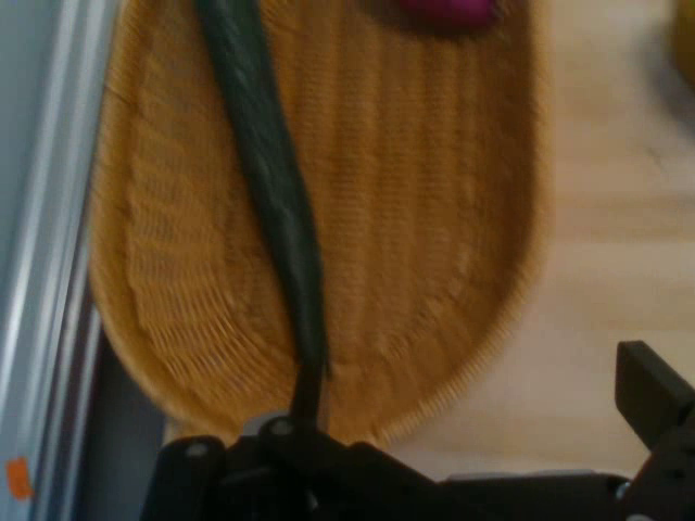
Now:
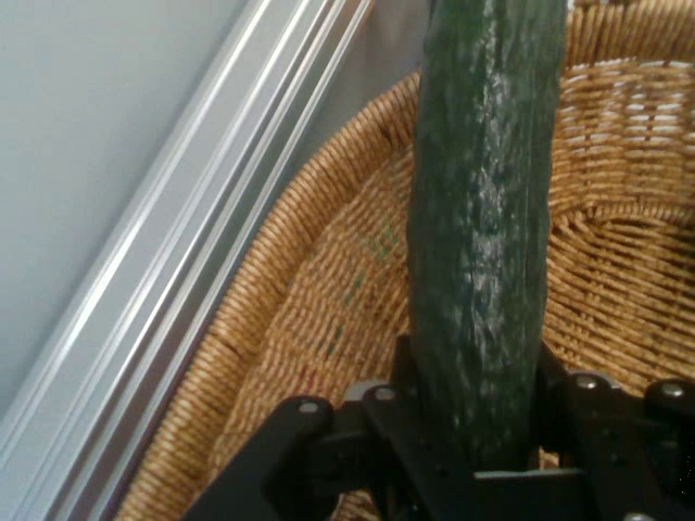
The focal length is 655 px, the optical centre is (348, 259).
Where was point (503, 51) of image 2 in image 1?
out of view
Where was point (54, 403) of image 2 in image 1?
[34, 200]
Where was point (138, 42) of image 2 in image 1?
out of view
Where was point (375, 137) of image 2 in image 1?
out of view
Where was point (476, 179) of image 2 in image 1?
out of view
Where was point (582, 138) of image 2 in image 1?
out of view
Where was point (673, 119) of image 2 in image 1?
out of view
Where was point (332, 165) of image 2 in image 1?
out of view
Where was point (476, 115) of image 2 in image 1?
out of view
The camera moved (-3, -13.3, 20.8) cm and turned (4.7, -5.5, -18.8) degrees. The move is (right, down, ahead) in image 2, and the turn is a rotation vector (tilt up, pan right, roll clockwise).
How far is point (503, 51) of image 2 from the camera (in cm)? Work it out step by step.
Same point in image 1: out of view, so can't triangulate
Depth ≈ 13.8 cm
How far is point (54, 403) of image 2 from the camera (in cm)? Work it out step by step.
Same point in image 1: (34, 200)
Lens distortion: small
Corrected for the turn = (34, 200) rotated by (-4.7, 5.5, 18.8) degrees = (135, 171)
Parallax in y = 171 - 403 = -232 px
Pixels from centre = 171 - 259 = -88 px
Depth = (focal length * move down - pixels from centre * move ahead) / parallax = (655 * (-13.3) - (-88) * 20.8) / (-232) = (-8711.5 - (-1830.4)) / (-232) = -6881.1 / (-232) = 29.7 cm
